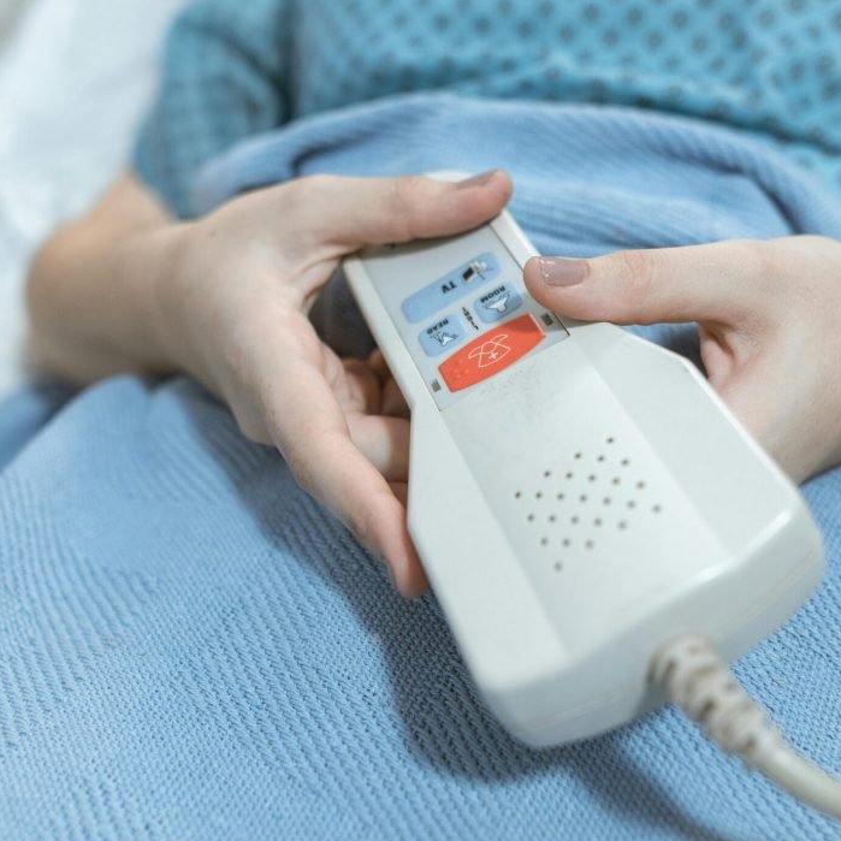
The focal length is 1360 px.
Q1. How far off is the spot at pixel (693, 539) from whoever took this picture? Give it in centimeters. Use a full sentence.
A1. The depth of the spot at pixel (693, 539) is 37.3 centimeters.

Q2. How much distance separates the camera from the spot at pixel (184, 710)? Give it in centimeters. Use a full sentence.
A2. The distance between the lens and the spot at pixel (184, 710) is 45.7 centimeters.

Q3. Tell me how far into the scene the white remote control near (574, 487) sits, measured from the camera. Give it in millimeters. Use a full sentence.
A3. The distance between the lens and the white remote control near (574, 487) is 395 millimeters.

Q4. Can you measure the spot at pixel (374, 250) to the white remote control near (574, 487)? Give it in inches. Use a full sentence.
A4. In the real scene, the spot at pixel (374, 250) and the white remote control near (574, 487) are separated by 6.3 inches, point to point.

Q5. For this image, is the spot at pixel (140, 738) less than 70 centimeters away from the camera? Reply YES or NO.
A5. YES

